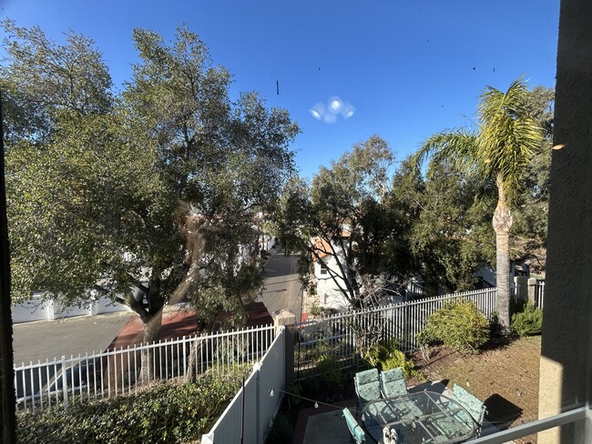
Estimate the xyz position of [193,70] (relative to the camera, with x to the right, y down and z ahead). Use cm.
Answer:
(-197, -292, 545)

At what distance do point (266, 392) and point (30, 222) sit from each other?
3762 mm

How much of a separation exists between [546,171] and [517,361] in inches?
147

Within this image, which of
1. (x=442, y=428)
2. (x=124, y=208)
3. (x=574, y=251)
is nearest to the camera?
(x=574, y=251)

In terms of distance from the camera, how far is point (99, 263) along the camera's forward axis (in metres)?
4.35

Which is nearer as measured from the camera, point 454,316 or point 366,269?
point 454,316

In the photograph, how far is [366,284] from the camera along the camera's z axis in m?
6.60

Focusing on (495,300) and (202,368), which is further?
(495,300)

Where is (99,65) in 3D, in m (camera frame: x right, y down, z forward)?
(-3.51, -2.81, 5.07)

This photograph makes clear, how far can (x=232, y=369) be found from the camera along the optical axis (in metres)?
4.52

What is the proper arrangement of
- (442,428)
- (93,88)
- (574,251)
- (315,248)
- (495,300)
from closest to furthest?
(574,251) < (442,428) < (93,88) < (495,300) < (315,248)

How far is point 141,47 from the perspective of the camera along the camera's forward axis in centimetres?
509

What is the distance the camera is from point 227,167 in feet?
17.3

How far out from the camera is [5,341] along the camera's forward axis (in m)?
0.73

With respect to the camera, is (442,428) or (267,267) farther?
(267,267)

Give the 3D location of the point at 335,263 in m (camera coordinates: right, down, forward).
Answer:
(1.62, 1.69, 11.58)

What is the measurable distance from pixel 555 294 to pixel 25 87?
21.6ft

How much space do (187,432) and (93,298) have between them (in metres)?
4.08

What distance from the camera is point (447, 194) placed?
8.20m

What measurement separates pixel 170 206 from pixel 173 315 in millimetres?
3390

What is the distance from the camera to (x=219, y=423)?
2414 millimetres

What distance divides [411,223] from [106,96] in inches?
329

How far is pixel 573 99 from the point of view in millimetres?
1359
